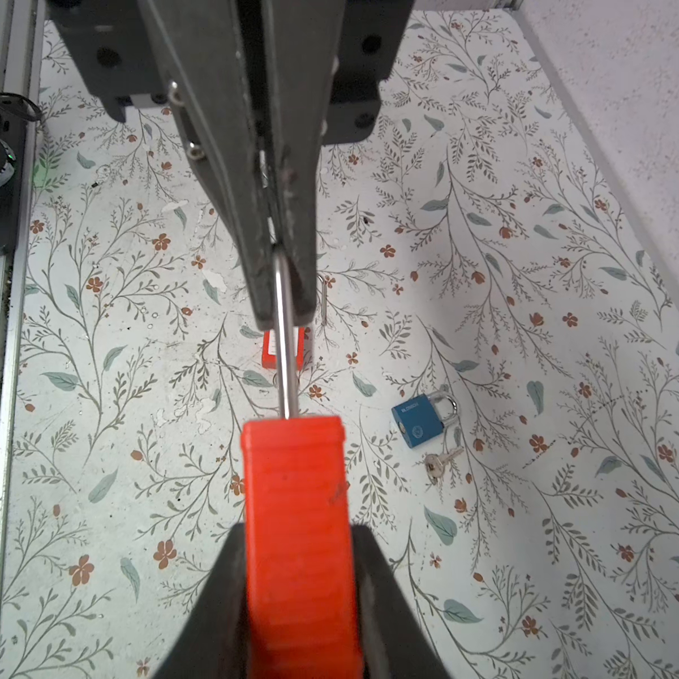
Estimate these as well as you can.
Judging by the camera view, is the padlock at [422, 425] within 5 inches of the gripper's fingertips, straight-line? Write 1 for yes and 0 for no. 0
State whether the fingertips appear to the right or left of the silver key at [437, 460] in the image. Left
